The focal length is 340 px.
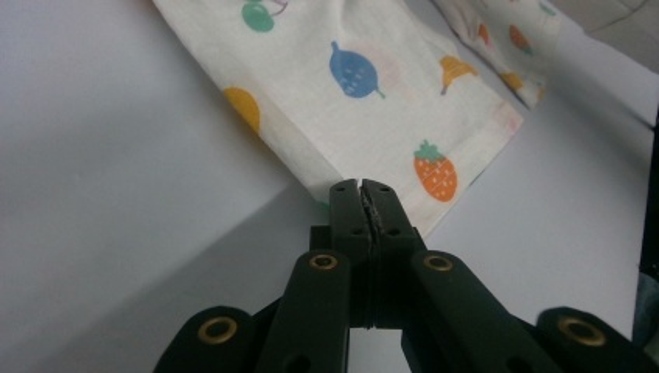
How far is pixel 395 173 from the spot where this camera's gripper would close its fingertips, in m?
0.034

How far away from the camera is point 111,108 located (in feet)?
0.335

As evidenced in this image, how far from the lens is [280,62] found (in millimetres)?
138

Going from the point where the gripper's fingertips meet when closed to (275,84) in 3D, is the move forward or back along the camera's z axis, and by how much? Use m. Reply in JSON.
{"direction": "forward", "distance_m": 0.020}

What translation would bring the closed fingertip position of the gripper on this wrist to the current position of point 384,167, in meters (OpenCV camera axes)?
(0.013, -0.014, 0.026)

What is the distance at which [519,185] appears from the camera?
0.178 metres

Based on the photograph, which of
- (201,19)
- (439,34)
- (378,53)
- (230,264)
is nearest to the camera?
(230,264)

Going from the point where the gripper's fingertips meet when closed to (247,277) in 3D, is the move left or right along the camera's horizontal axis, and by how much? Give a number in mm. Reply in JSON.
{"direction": "left", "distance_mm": 34}

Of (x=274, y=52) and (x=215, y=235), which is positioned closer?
(x=215, y=235)

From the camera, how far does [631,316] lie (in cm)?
17.3

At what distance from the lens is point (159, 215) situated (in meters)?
0.095

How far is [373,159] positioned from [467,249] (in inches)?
2.16

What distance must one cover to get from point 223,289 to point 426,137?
0.112 meters

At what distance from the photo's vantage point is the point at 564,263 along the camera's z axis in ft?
0.548

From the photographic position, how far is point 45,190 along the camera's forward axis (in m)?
0.086

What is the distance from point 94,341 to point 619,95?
40.4 cm

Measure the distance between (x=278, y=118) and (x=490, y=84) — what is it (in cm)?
15.4

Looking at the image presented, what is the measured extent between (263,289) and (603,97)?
33.1cm

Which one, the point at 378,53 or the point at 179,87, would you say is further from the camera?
the point at 378,53

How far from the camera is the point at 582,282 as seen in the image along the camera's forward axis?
167 mm

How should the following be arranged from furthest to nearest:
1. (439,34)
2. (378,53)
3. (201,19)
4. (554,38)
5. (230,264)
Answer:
(554,38), (439,34), (378,53), (201,19), (230,264)

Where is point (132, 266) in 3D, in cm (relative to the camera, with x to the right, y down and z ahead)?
(-5.1, 2.1, 8.7)

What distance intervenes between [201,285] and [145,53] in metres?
0.081

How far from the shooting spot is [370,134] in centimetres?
14.3

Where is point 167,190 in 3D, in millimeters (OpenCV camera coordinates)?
(-47, 1, 99)

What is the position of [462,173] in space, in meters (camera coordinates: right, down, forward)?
(0.063, -0.006, 0.158)

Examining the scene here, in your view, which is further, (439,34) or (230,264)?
(439,34)
